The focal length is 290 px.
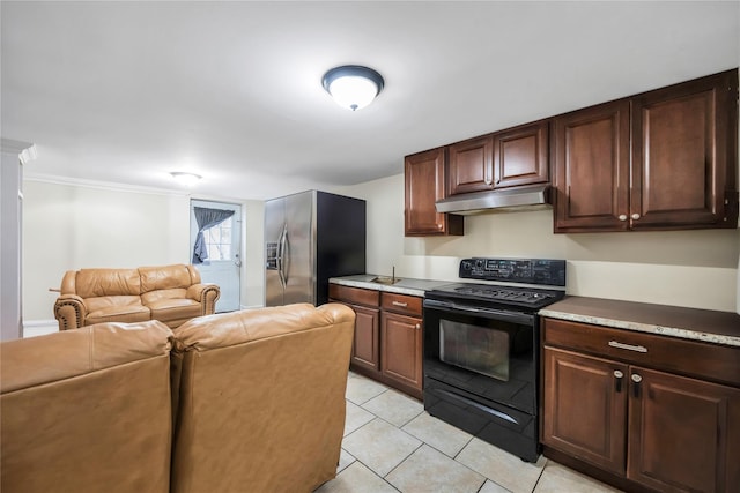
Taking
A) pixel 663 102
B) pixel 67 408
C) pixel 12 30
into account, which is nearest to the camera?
pixel 67 408

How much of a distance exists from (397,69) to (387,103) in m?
0.35

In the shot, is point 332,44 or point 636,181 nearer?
point 332,44

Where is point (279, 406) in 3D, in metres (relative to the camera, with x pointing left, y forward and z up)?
(0.38, 1.21, -0.67)

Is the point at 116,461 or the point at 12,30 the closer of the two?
the point at 116,461

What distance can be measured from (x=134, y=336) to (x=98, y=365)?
0.11 metres

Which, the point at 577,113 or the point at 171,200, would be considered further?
the point at 171,200

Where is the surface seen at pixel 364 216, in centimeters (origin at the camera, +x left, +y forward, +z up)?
(7, 380, 39)

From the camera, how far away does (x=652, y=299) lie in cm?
188

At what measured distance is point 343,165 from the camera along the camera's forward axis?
3.26 metres

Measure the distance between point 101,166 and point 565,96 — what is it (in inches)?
184

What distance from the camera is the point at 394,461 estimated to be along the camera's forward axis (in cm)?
177

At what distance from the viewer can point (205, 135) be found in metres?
2.47

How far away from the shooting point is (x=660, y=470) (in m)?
1.39

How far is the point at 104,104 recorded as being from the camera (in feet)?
6.38

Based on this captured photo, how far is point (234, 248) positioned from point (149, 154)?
2873 millimetres

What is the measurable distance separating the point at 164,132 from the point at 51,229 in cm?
324

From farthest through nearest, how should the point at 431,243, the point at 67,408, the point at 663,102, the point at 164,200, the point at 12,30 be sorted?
the point at 164,200 > the point at 431,243 > the point at 663,102 > the point at 12,30 > the point at 67,408

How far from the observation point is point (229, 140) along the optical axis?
2.57m

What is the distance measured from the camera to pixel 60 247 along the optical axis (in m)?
4.10

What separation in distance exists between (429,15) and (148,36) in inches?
48.8

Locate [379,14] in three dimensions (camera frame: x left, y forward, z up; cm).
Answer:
(-4, 117, 93)

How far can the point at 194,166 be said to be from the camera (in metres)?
3.43
